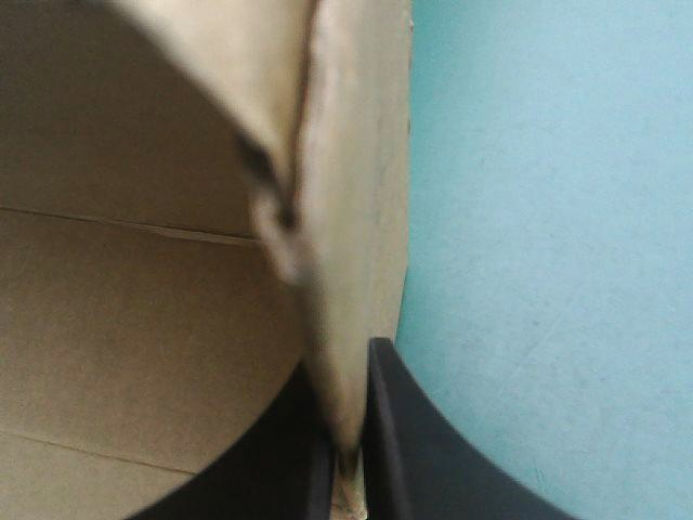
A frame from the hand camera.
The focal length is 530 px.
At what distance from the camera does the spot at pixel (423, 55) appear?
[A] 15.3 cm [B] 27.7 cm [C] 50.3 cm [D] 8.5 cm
B

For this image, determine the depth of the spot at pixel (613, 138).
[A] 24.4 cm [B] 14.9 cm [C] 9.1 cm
A

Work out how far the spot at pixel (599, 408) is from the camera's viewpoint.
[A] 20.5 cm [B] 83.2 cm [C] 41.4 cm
A

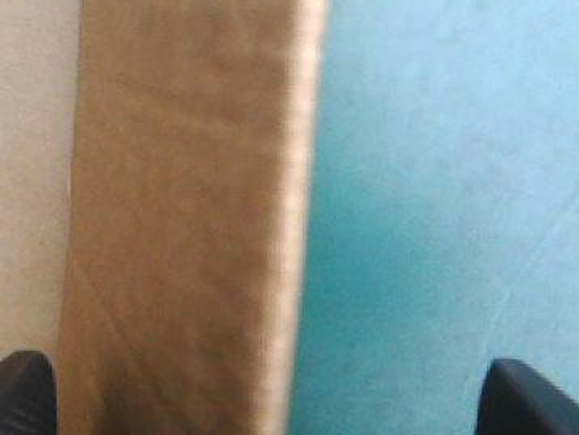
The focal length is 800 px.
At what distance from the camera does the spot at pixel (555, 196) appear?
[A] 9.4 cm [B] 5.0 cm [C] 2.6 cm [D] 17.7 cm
D

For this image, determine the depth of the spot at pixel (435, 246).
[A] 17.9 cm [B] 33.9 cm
A

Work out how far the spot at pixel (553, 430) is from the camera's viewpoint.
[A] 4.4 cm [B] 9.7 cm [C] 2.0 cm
B

